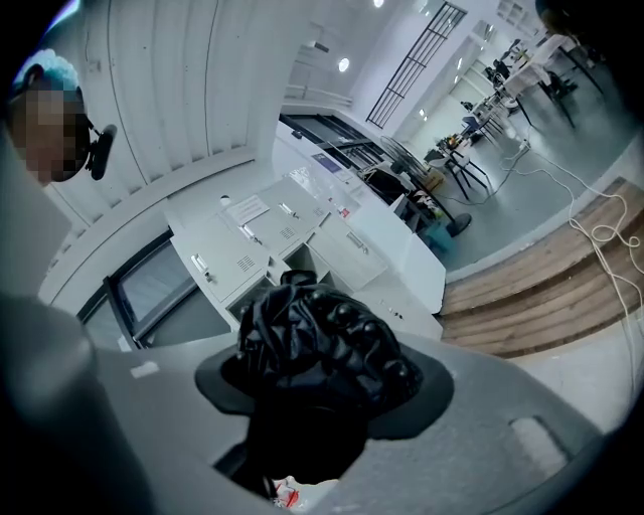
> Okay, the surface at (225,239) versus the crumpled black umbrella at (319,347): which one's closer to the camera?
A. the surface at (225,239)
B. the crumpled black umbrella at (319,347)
B
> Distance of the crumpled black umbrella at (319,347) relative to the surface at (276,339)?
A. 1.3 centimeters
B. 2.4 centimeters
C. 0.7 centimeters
B
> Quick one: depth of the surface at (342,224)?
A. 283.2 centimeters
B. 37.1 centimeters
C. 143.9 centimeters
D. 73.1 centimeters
D
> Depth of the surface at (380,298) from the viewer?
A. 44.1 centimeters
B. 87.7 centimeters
B
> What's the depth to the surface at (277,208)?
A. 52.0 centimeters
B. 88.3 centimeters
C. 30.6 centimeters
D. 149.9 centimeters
B
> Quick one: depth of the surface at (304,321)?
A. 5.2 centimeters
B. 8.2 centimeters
B
